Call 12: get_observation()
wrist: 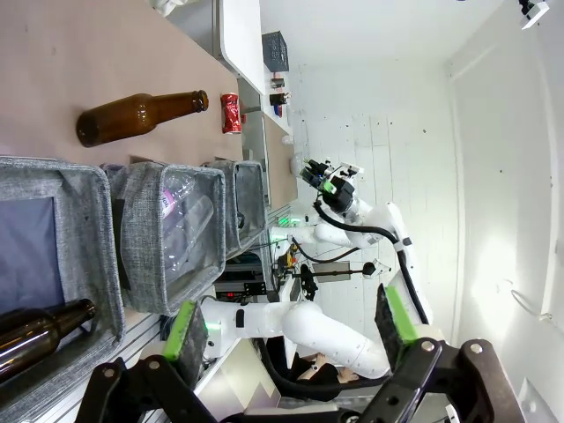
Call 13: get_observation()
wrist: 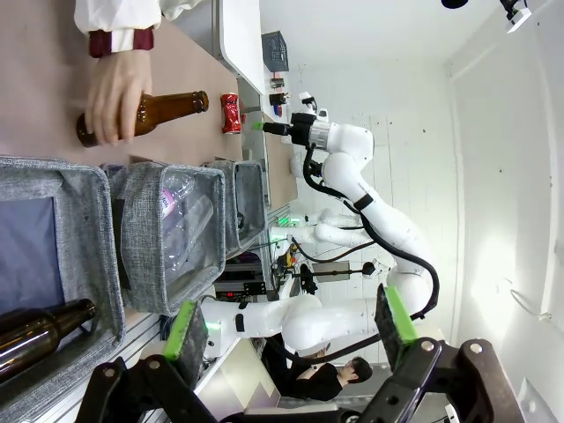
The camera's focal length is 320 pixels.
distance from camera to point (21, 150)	1 foot
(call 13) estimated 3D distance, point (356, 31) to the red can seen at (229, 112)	7 feet
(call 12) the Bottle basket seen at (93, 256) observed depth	1 foot
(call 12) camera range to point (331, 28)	8 feet
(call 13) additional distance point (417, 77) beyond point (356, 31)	2 feet
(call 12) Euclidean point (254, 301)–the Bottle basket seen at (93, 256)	6 feet
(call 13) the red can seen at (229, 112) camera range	3 feet
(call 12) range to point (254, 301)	7 feet
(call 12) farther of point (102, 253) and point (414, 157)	point (414, 157)
